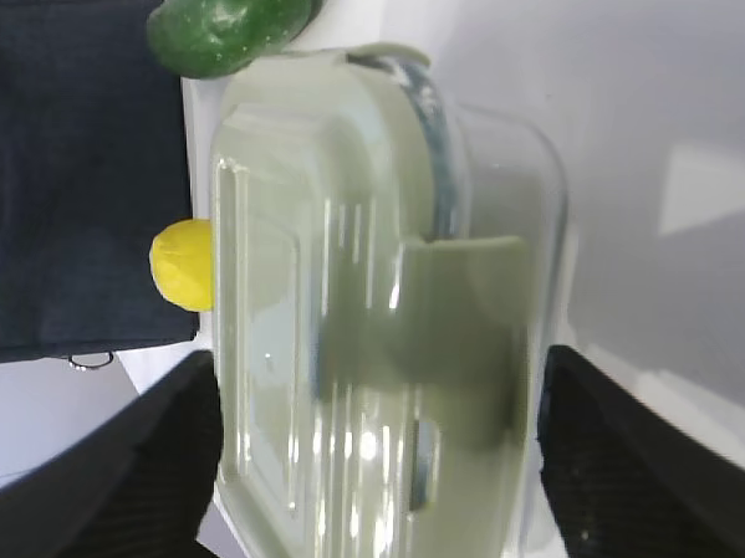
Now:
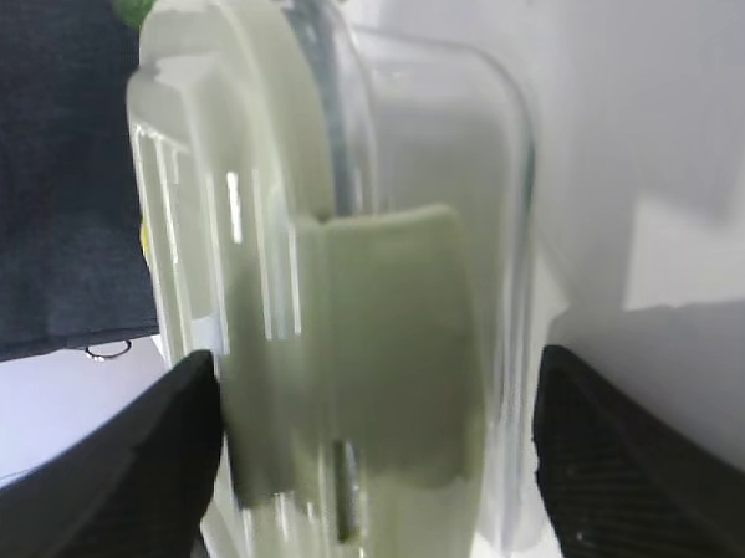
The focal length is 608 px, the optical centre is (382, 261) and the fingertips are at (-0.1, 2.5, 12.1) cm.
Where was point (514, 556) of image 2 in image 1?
[526, 557]
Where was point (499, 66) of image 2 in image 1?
[544, 137]
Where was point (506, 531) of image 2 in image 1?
[518, 535]
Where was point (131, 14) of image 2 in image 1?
[172, 55]
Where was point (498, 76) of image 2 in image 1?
[542, 144]
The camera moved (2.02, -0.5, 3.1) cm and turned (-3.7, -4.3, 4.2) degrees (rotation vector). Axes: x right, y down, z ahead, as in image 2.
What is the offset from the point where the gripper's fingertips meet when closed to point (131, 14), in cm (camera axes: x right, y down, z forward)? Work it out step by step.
Same point in image 1: (172, 55)
Lens distortion: small
With the camera's turn undone = (172, 55) rotated by (3.7, 4.3, -4.2) degrees = (202, 30)
Shift in x = 202 − 131 = 71 px
Pixels from centre = 202 − 382 = -180 px
Depth = (focal length × move right − pixels from centre × move ahead) / shift = (608 × 2.02 − (-180) × 3.1) / 71 = (1228.16 − (-558)) / 71 = 1786.16 / 71 = 25.2 cm
Right of the camera ≈ -10.3 cm
Down from the camera ≈ -10.1 cm
From the fingertips = (right, down, depth) − fingertips = (-10.3, -10.1, 25.2) − (-0.1, 2.5, 12.1) = (-10.2, -12.6, 13.1) cm
Would closing now pinch that exact spot? no
